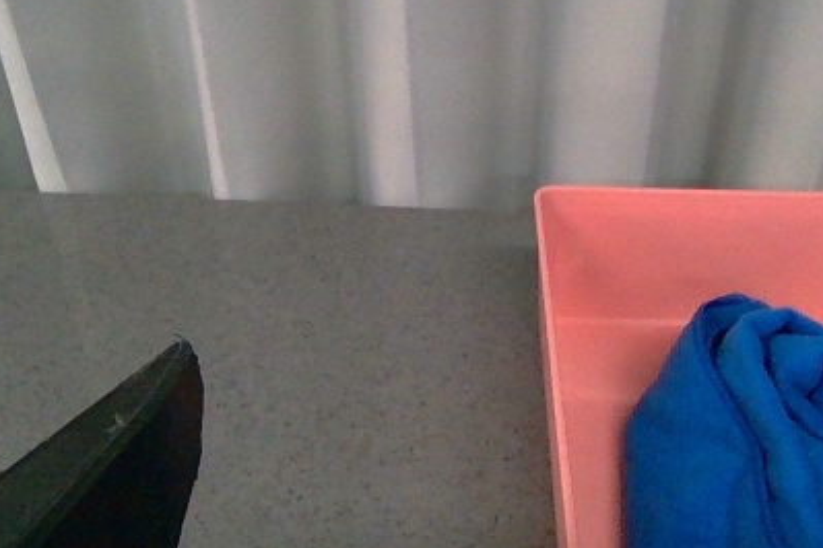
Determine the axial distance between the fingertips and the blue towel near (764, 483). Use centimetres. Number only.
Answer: 17.5
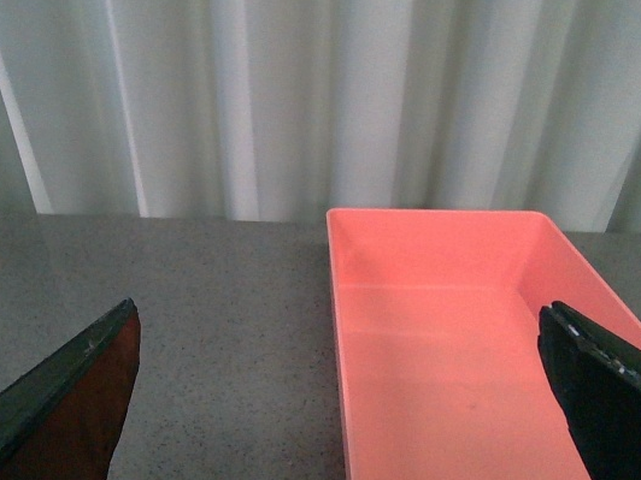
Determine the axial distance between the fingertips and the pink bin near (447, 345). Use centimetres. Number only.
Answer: 27.7
